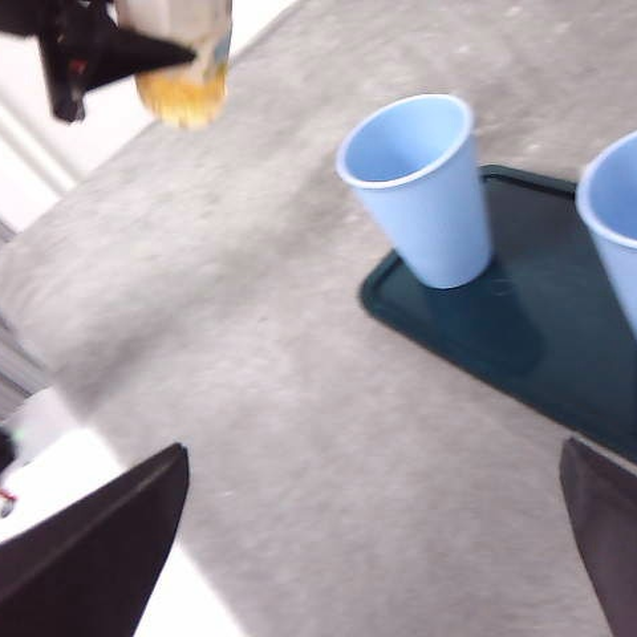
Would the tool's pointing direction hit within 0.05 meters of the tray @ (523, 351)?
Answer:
No
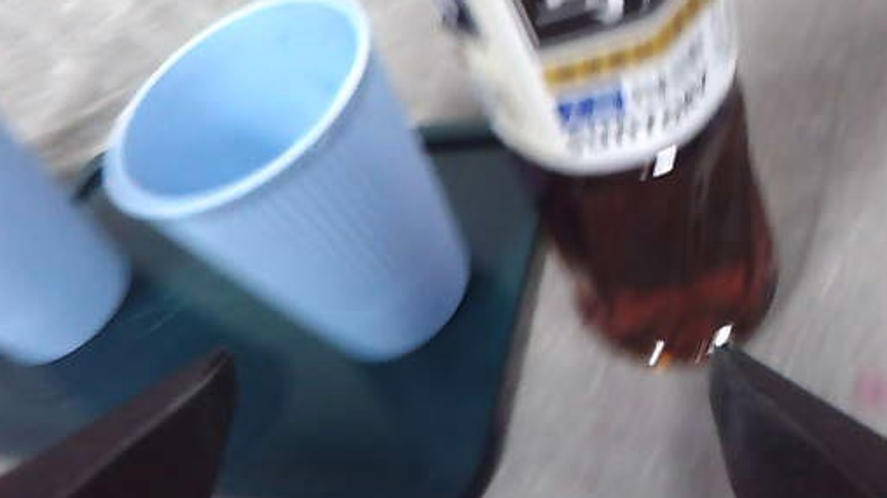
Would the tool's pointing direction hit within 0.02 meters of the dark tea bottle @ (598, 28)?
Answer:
No
